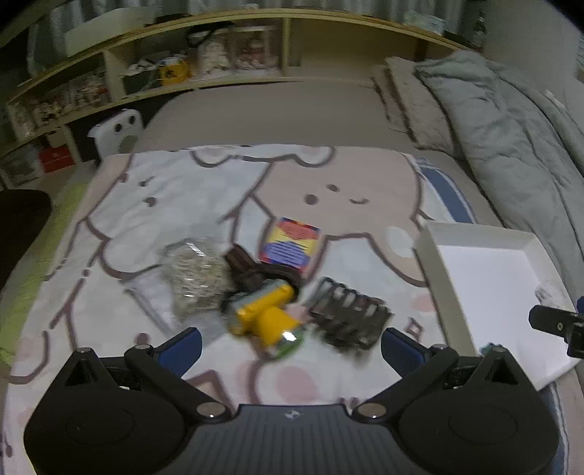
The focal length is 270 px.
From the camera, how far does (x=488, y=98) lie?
20.18 inches

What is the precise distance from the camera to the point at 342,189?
0.477 m

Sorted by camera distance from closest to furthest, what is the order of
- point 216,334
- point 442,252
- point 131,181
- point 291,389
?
point 291,389 → point 216,334 → point 442,252 → point 131,181

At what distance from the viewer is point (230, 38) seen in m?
0.755

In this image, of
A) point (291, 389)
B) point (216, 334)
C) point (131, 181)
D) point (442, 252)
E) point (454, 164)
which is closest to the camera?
point (291, 389)

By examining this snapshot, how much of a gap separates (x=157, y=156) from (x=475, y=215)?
68.2 centimetres

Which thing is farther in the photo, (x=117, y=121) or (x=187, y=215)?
(x=117, y=121)

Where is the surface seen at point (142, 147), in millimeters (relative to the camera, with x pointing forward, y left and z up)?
(573, 383, 309)

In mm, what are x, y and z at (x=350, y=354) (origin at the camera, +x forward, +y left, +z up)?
(304, -68, -101)

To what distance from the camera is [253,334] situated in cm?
30.7

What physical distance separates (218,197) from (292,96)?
0.556m

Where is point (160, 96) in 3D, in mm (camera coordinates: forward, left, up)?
(835, 524, 681)

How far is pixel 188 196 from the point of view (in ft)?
1.456

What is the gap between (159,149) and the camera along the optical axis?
0.559m

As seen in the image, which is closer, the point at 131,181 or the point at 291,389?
the point at 291,389

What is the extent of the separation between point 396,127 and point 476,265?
1.735 ft

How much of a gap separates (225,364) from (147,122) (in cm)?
106.4

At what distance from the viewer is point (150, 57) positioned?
2.647 feet

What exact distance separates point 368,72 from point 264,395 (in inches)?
50.95

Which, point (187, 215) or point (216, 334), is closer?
point (216, 334)

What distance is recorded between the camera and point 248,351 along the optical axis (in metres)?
0.295

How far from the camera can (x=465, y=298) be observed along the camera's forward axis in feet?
1.132

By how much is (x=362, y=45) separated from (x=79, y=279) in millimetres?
1333
